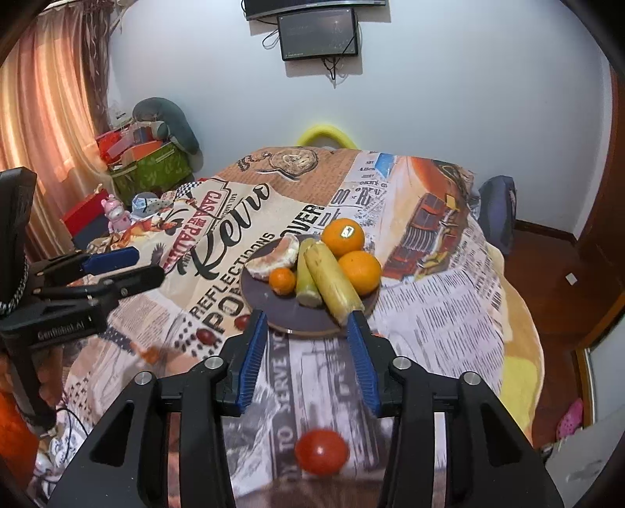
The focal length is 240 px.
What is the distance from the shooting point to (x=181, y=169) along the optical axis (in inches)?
58.66

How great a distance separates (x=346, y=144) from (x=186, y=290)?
1.211 metres

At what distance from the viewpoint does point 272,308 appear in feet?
1.008

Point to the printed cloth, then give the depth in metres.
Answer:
[449, 313], 0.281 metres

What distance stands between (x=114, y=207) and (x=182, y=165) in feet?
2.812

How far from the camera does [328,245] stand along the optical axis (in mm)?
354

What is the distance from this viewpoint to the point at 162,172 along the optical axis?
1324mm

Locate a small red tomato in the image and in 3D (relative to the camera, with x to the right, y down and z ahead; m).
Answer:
(321, 451), at (0.014, 0.165, 0.158)

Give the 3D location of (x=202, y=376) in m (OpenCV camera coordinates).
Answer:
(-0.035, 0.040, 0.069)

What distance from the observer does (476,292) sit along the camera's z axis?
0.963 feet

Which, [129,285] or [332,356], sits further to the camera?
[332,356]

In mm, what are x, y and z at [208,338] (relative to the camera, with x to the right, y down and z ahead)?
(-128, 104, 288)

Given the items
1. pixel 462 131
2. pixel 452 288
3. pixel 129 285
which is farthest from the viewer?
pixel 462 131

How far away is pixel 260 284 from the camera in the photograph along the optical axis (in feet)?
1.116

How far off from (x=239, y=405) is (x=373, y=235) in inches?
15.21

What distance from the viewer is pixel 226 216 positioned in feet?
1.520

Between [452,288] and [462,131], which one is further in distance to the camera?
[462,131]

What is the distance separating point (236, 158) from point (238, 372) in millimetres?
1662

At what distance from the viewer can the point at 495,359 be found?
0.218 meters
